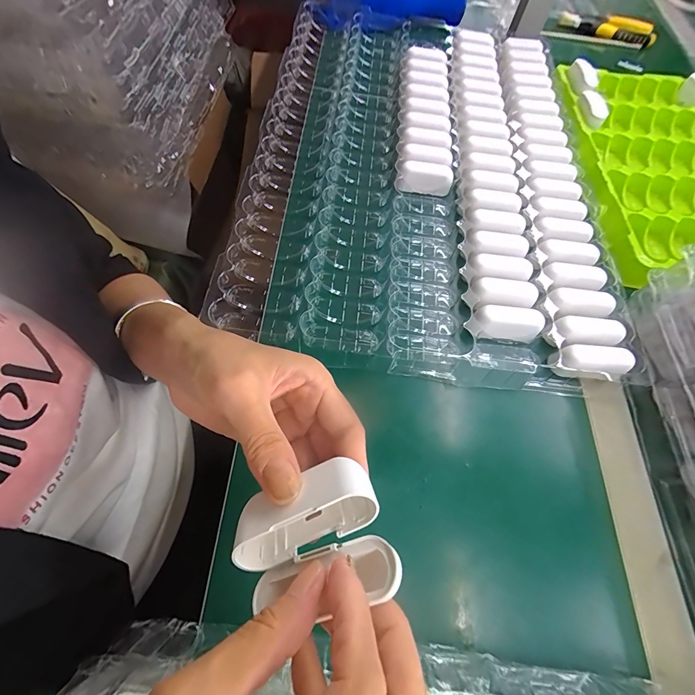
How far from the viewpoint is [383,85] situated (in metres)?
0.496

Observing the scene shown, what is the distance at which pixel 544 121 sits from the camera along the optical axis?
17.21 inches

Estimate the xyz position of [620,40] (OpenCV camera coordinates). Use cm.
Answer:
(47.1, -53.0, 59.1)

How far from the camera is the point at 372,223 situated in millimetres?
376

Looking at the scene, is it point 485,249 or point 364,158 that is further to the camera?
point 364,158

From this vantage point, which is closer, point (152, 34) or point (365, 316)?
point (365, 316)

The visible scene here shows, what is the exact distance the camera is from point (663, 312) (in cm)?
31.2

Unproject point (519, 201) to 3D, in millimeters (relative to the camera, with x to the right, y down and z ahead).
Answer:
(189, -161, 377)

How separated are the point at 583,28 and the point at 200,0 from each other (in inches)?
33.57

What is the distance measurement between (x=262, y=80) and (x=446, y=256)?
99.6cm

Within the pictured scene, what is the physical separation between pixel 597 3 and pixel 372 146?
539 millimetres

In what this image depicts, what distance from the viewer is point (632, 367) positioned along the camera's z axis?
0.296 m

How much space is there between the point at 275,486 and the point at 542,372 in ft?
0.872

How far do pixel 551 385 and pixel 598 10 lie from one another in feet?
2.392

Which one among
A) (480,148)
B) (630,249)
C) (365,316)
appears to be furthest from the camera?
(480,148)

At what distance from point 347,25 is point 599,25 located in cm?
43.8

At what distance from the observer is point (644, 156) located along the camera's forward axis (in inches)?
18.36

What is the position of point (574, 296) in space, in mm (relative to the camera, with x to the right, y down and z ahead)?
(215, -48, 324)

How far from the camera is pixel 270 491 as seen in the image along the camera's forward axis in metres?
0.149

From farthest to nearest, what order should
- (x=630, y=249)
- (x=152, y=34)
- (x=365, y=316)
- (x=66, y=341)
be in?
(x=152, y=34), (x=630, y=249), (x=365, y=316), (x=66, y=341)

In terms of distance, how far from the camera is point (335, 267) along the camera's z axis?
343 millimetres

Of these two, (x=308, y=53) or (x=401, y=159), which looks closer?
(x=401, y=159)

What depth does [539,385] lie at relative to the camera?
1.016ft
